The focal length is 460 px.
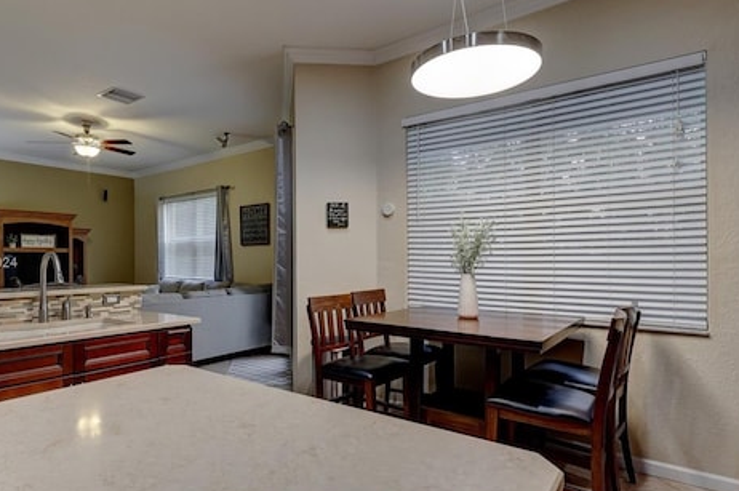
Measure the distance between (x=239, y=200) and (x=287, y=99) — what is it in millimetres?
2436

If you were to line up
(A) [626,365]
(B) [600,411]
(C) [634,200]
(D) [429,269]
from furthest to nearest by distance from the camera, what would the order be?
(D) [429,269]
(C) [634,200]
(A) [626,365]
(B) [600,411]

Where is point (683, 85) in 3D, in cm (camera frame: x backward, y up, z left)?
(-268, 85, -167)

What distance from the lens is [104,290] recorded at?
8.79 feet

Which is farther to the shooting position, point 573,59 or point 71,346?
point 573,59

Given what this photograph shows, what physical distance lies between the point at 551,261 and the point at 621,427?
104cm

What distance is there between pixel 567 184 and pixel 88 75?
396 centimetres

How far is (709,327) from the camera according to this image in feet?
8.45

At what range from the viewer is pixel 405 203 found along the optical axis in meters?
3.59

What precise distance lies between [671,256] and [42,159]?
7.86 metres

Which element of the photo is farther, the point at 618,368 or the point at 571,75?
the point at 571,75

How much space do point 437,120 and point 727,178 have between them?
170cm

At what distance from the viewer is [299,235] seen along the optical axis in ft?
11.8

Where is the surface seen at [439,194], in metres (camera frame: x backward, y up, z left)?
(-3.45, 0.37, -0.49)

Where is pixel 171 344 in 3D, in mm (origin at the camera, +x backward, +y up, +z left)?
(-2558, -583, 1166)

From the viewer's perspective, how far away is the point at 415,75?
222 centimetres

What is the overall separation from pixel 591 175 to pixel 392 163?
4.56 ft

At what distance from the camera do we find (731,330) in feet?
8.26

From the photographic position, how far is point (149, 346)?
2433mm

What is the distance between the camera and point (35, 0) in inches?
108

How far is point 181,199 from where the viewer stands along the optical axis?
711cm

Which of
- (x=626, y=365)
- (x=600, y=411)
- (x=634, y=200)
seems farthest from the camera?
(x=634, y=200)
